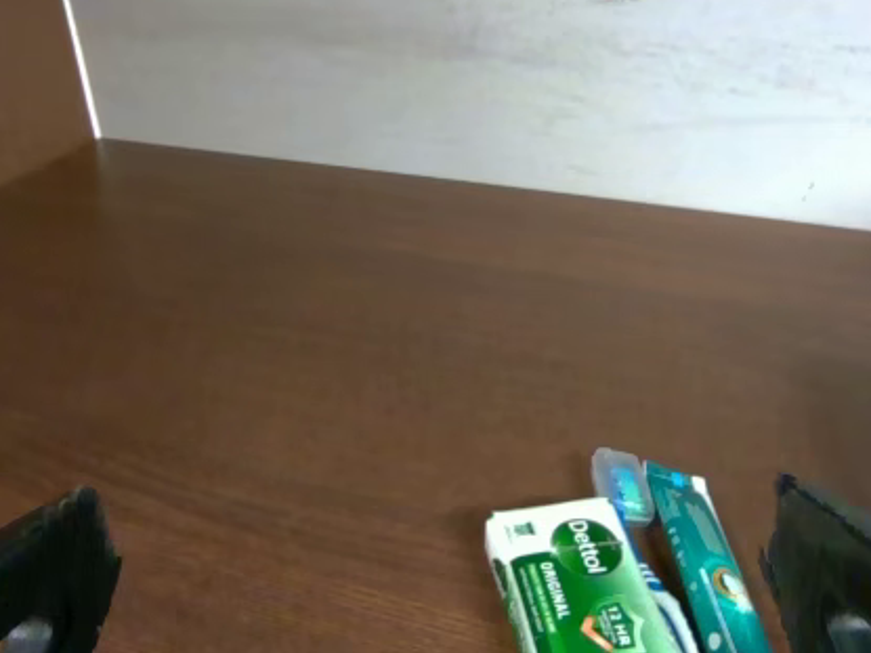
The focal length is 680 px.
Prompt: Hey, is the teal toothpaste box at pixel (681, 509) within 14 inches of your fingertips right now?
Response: yes

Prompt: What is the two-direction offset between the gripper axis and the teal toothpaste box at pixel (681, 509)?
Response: 4.0 inches right and 5.8 inches down

